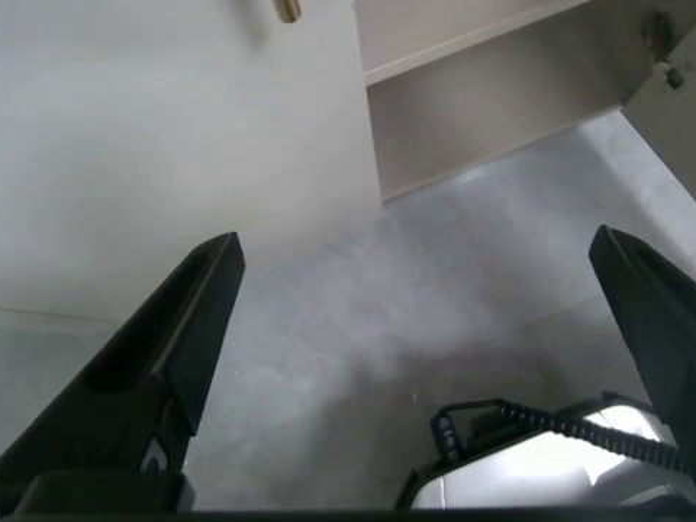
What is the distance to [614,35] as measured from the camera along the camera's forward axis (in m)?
0.65

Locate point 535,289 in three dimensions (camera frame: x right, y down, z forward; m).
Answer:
(0.307, 0.046, 0.751)

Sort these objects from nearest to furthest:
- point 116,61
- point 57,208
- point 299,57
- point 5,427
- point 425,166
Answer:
point 116,61, point 299,57, point 57,208, point 5,427, point 425,166

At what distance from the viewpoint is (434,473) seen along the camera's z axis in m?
0.50

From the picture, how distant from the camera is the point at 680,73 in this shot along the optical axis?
1.820 feet

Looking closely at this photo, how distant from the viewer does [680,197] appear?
0.75 meters

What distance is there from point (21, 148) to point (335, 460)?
61.5cm

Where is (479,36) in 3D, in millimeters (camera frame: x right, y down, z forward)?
(114, -193, 402)

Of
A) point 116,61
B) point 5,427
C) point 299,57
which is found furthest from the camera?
point 5,427

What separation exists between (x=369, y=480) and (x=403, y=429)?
9.4 centimetres

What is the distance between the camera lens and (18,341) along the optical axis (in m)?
0.55

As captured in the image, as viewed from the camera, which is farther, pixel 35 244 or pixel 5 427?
pixel 5 427

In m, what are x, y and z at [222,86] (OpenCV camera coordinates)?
(-0.075, -0.106, 0.294)

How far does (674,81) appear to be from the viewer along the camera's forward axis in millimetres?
570

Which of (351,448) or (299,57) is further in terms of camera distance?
(351,448)

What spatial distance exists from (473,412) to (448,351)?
8.55 inches

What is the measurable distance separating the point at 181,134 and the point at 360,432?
1.848 ft

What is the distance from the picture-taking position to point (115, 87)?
0.26 meters

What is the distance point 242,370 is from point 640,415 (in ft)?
1.86

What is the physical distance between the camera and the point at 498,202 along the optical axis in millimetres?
787

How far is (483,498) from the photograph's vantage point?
48.8cm

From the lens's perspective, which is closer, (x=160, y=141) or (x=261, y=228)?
(x=160, y=141)

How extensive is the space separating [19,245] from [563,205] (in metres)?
0.73
